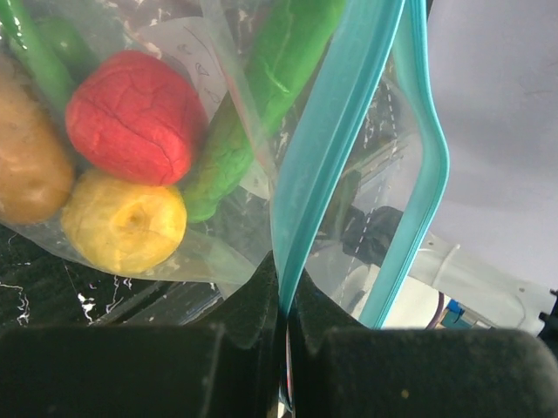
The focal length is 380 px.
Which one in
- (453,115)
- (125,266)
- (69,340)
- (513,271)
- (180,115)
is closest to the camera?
(69,340)

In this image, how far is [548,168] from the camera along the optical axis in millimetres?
620

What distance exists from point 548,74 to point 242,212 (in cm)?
57.2

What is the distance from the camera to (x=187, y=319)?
0.479 metres

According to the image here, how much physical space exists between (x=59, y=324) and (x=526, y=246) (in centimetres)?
76.9

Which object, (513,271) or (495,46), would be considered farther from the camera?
(513,271)

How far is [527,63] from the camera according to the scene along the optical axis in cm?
56.8

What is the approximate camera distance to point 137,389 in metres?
0.030

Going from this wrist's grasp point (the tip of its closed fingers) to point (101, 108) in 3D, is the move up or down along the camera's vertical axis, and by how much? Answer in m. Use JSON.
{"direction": "up", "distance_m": 0.073}

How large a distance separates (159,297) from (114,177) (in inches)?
9.19

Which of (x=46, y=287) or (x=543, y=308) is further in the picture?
(x=543, y=308)

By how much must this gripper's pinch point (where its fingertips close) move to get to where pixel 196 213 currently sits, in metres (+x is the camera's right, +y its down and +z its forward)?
(-0.055, -0.016, 0.096)

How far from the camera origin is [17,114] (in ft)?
0.678

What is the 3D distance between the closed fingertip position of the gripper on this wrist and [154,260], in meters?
0.125

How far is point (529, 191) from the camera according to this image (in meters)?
0.658

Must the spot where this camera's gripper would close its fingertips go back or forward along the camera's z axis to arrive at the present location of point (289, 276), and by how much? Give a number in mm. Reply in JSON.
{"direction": "back", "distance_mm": 39}

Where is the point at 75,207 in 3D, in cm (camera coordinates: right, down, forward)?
(-11.8, -0.1, 22.0)

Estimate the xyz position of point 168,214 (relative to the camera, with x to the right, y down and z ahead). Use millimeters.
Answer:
(-67, 4, 233)

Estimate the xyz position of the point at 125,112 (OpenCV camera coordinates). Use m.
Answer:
(-0.083, -0.052, 0.204)

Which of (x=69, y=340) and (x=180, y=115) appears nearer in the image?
(x=69, y=340)

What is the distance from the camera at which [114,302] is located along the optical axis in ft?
1.207

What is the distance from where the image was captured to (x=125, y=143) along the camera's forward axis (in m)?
0.205

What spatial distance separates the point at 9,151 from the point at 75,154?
31 mm

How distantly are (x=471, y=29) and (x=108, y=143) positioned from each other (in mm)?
616

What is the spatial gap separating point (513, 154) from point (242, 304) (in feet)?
2.318

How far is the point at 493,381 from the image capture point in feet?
0.097

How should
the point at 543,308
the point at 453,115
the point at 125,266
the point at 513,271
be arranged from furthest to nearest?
the point at 513,271 > the point at 453,115 > the point at 543,308 > the point at 125,266
